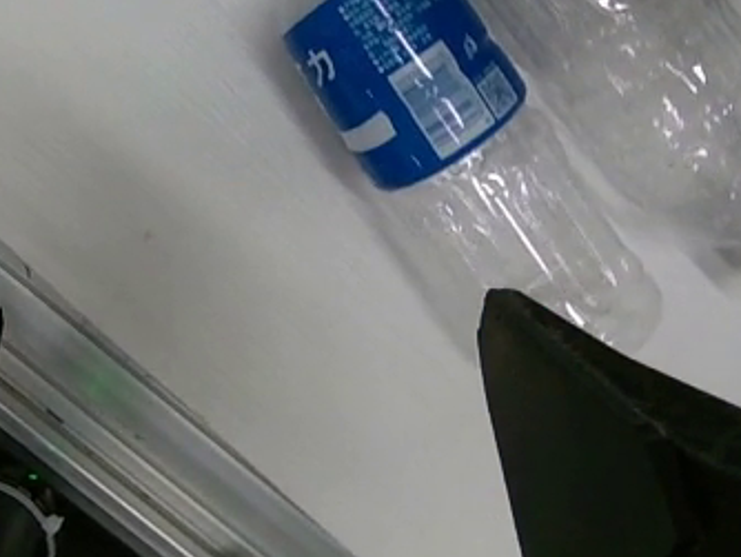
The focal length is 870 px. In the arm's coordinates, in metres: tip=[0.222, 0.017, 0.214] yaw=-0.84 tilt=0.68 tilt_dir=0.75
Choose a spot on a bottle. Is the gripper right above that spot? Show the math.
Bottle: pixel (482, 205)
Where the gripper would land: (264, 144)
Error right in the picture: about 0.078 m
Error up in the picture: about -0.015 m
Picture right, in the arm's axes = (cos(yaw), sin(yaw)) = (cos(-0.84), sin(-0.84)) = (0.667, -0.745)
Picture up, in the arm's axes = (-sin(yaw), cos(yaw)) = (0.745, 0.667)
Move = error right * picture right + error up * picture up = 0.078 * (0.667, -0.745) + (-0.015) * (0.745, 0.667) = (0.041, -0.068) m
New position = tip + move = (0.222, 0.017) + (0.041, -0.068) = (0.263, -0.051) m
Distance to move = sqrt(0.041^2 + (-0.068)^2) = 0.079 m
Lined up (within 0.02 m)? 0.079 >= 0.02, so no
